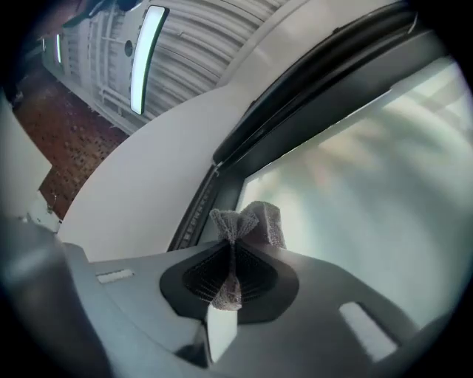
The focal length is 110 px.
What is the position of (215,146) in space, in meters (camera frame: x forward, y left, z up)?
(0.461, 0.089, 0.179)

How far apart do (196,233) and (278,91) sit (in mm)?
297

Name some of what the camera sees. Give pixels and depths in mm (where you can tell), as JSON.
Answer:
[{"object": "glass", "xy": [369, 185]}, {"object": "cloth", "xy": [248, 222], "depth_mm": 109}]

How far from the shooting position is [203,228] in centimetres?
21.7

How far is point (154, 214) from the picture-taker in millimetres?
250

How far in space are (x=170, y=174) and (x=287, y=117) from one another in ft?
1.09

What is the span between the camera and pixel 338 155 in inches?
4.74

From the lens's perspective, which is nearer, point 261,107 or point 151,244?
point 261,107

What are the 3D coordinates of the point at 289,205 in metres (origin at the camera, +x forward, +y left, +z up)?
(0.158, -0.080, -0.027)

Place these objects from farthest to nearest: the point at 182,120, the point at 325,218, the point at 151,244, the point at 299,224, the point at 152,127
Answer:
1. the point at 182,120
2. the point at 152,127
3. the point at 151,244
4. the point at 299,224
5. the point at 325,218

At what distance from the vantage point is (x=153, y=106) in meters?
1.32

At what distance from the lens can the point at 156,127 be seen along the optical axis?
333 millimetres

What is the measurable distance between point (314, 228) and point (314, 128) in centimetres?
17.3

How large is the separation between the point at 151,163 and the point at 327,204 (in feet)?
1.37

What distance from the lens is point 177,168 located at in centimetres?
33.1

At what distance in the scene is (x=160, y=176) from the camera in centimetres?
29.3

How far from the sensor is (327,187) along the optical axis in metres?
0.12

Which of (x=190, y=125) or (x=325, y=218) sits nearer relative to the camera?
(x=325, y=218)
